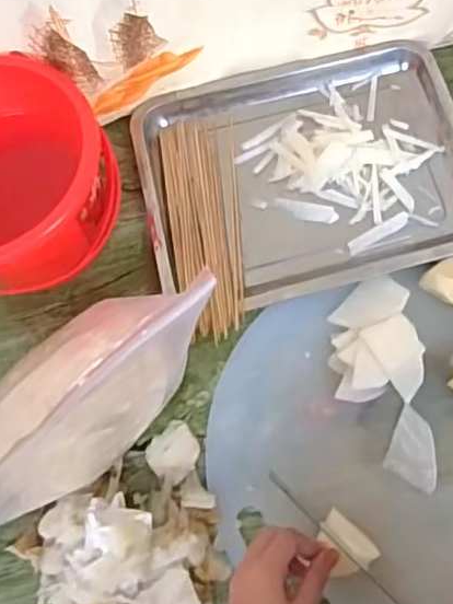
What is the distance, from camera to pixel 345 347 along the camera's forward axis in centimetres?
66.2

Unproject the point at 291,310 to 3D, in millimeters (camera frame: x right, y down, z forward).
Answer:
(66, 5, 675)

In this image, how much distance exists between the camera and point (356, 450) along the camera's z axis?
0.647 m

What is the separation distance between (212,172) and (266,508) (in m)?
0.339

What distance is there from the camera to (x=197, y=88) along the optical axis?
741 mm

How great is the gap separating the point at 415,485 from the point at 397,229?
0.811 ft

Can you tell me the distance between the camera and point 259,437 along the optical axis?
66.1 cm

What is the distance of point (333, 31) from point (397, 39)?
89 mm

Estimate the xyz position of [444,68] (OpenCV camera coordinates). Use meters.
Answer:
(0.257, -0.273, 0.732)

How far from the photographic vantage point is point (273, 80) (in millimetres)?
759

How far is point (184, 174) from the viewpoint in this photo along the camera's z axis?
0.728 metres

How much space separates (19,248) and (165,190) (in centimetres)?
18.9

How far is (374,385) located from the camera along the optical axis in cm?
63.9

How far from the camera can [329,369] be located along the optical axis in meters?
0.663

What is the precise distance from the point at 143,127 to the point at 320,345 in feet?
1.008

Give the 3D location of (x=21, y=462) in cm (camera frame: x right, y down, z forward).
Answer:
(-12.8, 9.7, 46.5)

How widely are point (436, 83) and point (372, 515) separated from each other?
0.450 metres

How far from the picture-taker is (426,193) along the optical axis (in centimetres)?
69.8
